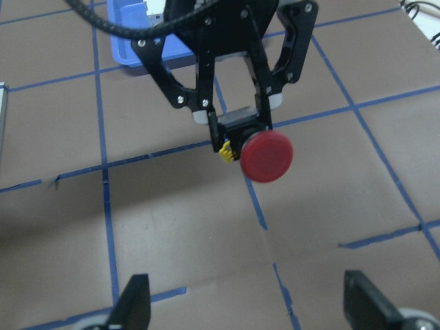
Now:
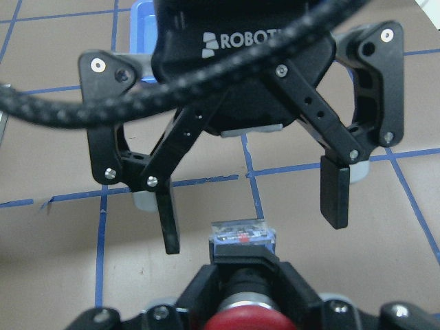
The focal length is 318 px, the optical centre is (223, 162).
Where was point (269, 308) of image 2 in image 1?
moved
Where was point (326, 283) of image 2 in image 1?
[305, 217]
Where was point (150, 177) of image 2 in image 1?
moved
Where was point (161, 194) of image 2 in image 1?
moved
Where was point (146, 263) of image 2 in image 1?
[149, 220]
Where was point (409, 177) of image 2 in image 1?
[370, 122]
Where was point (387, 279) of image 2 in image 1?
[356, 207]
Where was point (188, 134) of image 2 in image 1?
moved
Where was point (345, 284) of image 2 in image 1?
[322, 216]
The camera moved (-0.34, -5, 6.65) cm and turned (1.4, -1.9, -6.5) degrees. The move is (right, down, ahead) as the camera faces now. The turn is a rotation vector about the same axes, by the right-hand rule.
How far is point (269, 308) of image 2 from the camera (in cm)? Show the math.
Same point in image 1: it moved, so can't triangulate
Estimated depth ≈ 11.9 cm
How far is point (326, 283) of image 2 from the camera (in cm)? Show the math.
Same point in image 1: (305, 217)
Lens distortion: small
Without the rotation = (305, 217) rotated by (-1.4, 1.9, 6.5) degrees = (309, 235)
Shift in y = 235 - 283 = -48 px
Pixels from centre = 235 - 162 = 73 px
Depth = (focal length × move down - pixels from centre × move ahead) / shift = (318 × (-5) - 73 × 6.65) / (-48) = (-1590 - 485.45) / (-48) = -2075.45 / (-48) = 43.2 cm
